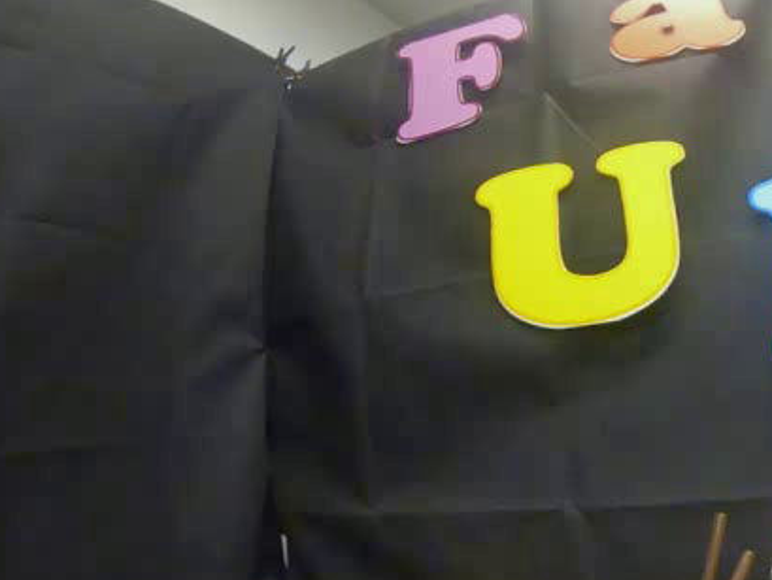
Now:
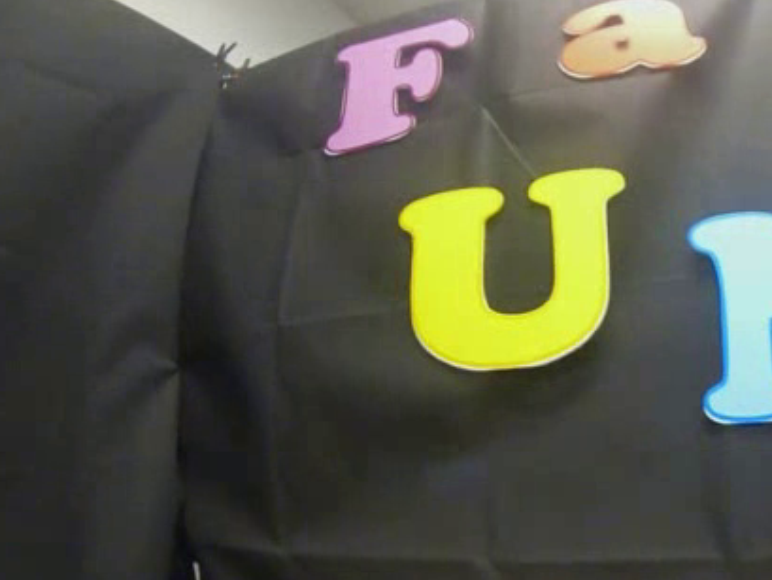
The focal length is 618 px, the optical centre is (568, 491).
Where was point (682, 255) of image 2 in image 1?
[744, 215]
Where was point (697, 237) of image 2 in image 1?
[757, 198]
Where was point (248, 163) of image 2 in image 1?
[321, 154]
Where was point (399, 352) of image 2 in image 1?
[483, 316]
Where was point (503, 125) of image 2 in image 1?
[564, 107]
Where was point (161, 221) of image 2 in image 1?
[241, 210]
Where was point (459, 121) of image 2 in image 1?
[523, 106]
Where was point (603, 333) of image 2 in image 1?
[676, 288]
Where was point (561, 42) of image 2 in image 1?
[610, 30]
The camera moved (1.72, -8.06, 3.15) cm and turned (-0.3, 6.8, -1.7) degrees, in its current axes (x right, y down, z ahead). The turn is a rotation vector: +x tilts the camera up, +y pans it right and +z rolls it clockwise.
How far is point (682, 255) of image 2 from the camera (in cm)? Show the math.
Match in image 1: (744, 215)
Lens distortion: too large to triangulate
Depth by eye ≈ 70.7 cm
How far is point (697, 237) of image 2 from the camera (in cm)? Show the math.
Match in image 1: (757, 198)
Lens distortion: too large to triangulate
Depth by eye ≈ 69.7 cm
